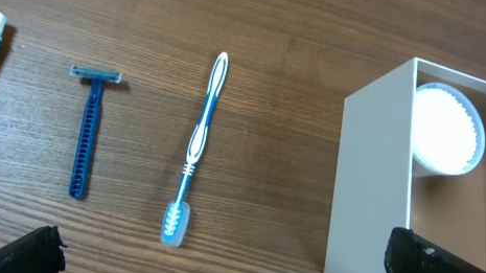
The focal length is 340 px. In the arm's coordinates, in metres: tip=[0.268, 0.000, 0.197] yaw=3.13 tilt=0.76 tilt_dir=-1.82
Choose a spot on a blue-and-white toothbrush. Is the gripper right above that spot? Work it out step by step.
Blue-and-white toothbrush: pixel (177, 217)
Where the gripper would land: (173, 229)
Error right in the picture ≈ 0.003 m
Error up in the picture ≈ 0.010 m
Picture right, in the arm's axes = (cos(yaw), sin(yaw)) = (cos(3.13), sin(3.13)) = (-1.000, 0.012)
Picture up, in the arm's axes = (-sin(yaw), cos(yaw)) = (-0.012, -1.000)
Move = error right × picture right + error up × picture up = 0.003 × (-1.000, 0.012) + 0.010 × (-0.012, -1.000) = (-0.003, -0.010) m
Goal = tip + move = (0.268, 0.000) + (-0.003, -0.010) = (0.265, -0.010) m
Distance to move = √((-0.003)² + (-0.010)²) = 0.010 m
Lined up (within 0.02 m)? 0.010 < 0.02, so yes
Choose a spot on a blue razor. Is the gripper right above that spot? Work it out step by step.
Blue razor: pixel (97, 75)
Where the gripper would land: (173, 229)
Error right in the picture ≈ -0.072 m
Error up in the picture ≈ 0.129 m
Picture right, in the arm's axes = (cos(yaw), sin(yaw)) = (cos(3.13), sin(3.13)) = (-1.000, 0.012)
Picture up, in the arm's axes = (-sin(yaw), cos(yaw)) = (-0.012, -1.000)
Move = error right × picture right + error up × picture up = -0.072 × (-1.000, 0.012) + 0.129 × (-0.012, -1.000) = (0.070, -0.130) m
Goal = tip + move = (0.268, 0.000) + (0.070, -0.130) = (0.338, -0.130) m
Distance to move = √(0.070² + (-0.130)²) = 0.148 m
Lined up (within 0.02 m)? 0.148 ≥ 0.02, so no
